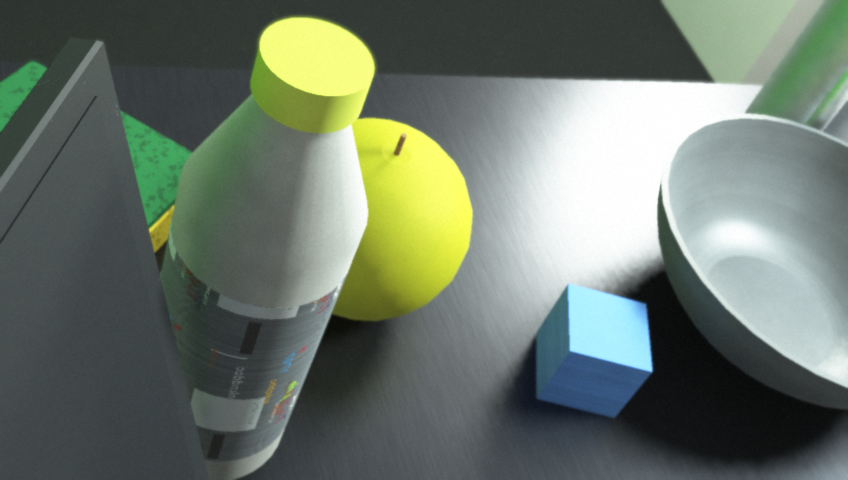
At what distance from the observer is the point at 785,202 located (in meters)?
0.556

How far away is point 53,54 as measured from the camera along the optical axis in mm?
1765

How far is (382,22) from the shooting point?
2.105 m

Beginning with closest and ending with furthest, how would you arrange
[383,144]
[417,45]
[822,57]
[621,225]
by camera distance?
[383,144] → [621,225] → [822,57] → [417,45]

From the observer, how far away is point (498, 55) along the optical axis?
7.061ft

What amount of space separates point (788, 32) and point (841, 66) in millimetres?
1722

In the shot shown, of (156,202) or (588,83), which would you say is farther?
(588,83)

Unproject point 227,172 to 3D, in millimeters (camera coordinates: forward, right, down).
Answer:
(283, -53, -18)

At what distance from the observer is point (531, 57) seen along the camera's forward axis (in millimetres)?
2183

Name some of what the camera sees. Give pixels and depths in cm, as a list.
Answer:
- block (592,351): 42.5 cm

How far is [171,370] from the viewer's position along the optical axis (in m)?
0.305

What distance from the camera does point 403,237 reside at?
39.4 cm

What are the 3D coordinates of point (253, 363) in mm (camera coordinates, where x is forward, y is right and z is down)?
(324, -52, 38)

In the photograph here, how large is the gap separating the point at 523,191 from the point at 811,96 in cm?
18.1

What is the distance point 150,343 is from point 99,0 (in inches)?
68.68

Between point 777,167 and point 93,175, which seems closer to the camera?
point 93,175

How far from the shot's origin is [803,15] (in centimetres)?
214.2

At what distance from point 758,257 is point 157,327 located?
358mm
